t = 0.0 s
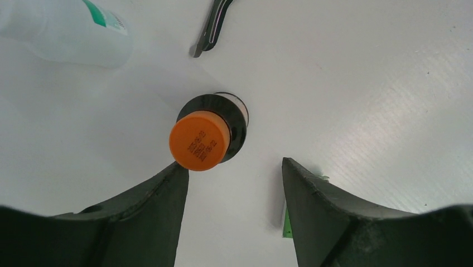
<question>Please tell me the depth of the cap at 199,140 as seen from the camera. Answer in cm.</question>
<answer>The distance from the camera to the cap at 199,140 comes out to 11.7 cm.</answer>
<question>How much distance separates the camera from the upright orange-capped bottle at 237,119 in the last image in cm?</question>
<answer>The upright orange-capped bottle at 237,119 in the last image has a depth from the camera of 14.1 cm.</answer>
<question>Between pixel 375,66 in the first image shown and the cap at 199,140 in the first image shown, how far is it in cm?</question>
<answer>Measured in 3D, the distance from the cap at 199,140 in the first image shown to pixel 375,66 in the first image shown is 16.5 cm.</answer>
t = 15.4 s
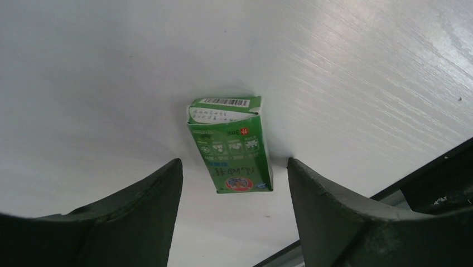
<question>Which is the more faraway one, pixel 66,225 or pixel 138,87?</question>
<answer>Ranking pixel 66,225 and pixel 138,87 by depth, the farther comes out as pixel 138,87.</answer>
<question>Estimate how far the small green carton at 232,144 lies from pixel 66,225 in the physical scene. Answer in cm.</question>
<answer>Pixel 66,225 and the small green carton at 232,144 sit about 7.3 cm from each other.</answer>
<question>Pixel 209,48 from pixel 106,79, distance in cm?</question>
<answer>The straight-line distance between pixel 209,48 and pixel 106,79 is 5.3 cm.</answer>
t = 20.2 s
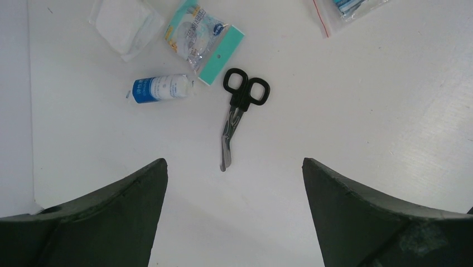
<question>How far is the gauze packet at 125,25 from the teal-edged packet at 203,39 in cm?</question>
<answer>As the crow flies, the gauze packet at 125,25 to the teal-edged packet at 203,39 is 12.6 cm.</answer>
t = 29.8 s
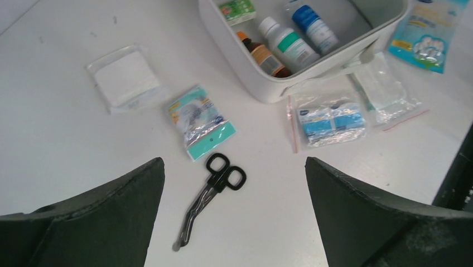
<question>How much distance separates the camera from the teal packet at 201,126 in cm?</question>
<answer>The distance from the camera to the teal packet at 201,126 comes out to 35.0 cm.</answer>
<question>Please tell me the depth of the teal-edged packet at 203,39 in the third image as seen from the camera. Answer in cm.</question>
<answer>The depth of the teal-edged packet at 203,39 in the third image is 29.5 cm.</answer>
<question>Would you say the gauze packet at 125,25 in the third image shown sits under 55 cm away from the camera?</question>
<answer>Yep.</answer>
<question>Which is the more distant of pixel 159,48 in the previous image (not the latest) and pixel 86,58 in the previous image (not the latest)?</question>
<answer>Of the pair pixel 159,48 in the previous image (not the latest) and pixel 86,58 in the previous image (not the latest), the one farther out is pixel 86,58 in the previous image (not the latest).</answer>
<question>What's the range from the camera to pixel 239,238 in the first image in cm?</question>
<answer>The z-distance from the camera to pixel 239,238 in the first image is 23.4 cm.</answer>
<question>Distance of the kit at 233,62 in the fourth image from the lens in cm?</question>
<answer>The distance between the lens and the kit at 233,62 in the fourth image is 35.9 cm.</answer>
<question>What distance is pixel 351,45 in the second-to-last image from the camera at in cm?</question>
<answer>The distance from the camera to pixel 351,45 in the second-to-last image comes out to 25.3 cm.</answer>
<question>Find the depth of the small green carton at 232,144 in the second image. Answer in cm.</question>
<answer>Judging by eye, the small green carton at 232,144 in the second image is 11.2 cm from the camera.</answer>
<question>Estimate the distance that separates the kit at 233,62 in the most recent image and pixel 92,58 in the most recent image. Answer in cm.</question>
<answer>The real-world distance between the kit at 233,62 in the most recent image and pixel 92,58 in the most recent image is approximately 22.7 cm.</answer>
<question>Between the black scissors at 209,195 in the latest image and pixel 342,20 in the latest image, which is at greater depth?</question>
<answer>Depth comparison of the black scissors at 209,195 in the latest image and pixel 342,20 in the latest image: the farther is pixel 342,20 in the latest image.</answer>
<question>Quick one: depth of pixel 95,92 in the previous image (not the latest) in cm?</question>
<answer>Pixel 95,92 in the previous image (not the latest) sits 40.8 cm from the camera.</answer>
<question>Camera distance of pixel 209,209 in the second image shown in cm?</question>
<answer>Relative to the camera, pixel 209,209 in the second image shown sits at a depth of 19.3 cm.</answer>
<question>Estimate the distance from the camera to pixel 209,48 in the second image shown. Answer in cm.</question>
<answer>Pixel 209,48 in the second image shown is at a depth of 10.1 cm.</answer>
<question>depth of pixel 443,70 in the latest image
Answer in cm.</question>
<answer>The depth of pixel 443,70 in the latest image is 39.2 cm.</answer>
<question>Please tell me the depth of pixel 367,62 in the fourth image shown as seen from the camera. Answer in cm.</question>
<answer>The camera is separated from pixel 367,62 in the fourth image shown by 34.6 cm.</answer>
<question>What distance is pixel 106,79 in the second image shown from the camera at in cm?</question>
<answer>The z-distance from the camera to pixel 106,79 in the second image shown is 11.3 cm.</answer>
